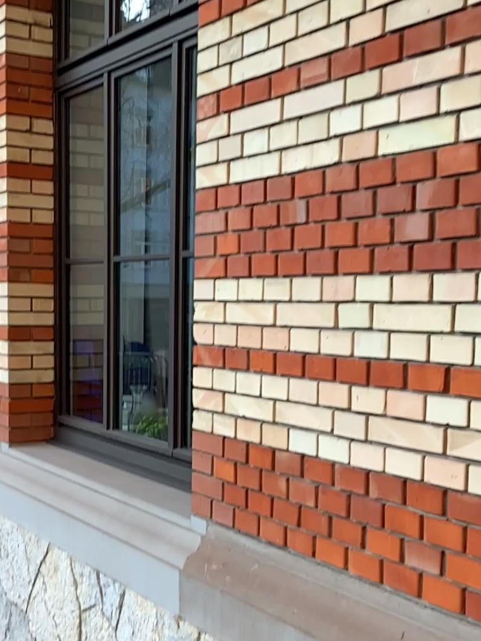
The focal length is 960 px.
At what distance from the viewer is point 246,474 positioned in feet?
9.59

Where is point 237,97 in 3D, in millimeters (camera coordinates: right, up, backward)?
(-11, 661, -2925)

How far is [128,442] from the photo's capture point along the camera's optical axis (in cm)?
418

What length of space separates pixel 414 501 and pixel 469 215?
26.9 inches

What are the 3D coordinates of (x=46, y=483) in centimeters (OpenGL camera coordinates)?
(-81, -68, -396)

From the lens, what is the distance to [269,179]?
9.21 feet

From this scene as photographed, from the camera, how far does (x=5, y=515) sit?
4.34 meters

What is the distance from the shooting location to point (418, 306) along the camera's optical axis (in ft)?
7.62

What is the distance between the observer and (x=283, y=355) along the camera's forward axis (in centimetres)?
277

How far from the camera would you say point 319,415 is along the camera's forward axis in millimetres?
2629

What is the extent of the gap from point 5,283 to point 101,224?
2.21 feet

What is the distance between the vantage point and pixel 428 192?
229 centimetres

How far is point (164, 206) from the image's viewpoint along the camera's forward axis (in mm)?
3853

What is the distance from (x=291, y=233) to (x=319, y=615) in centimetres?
104

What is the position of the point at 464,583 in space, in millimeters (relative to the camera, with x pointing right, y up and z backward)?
(506, -595, -2192)
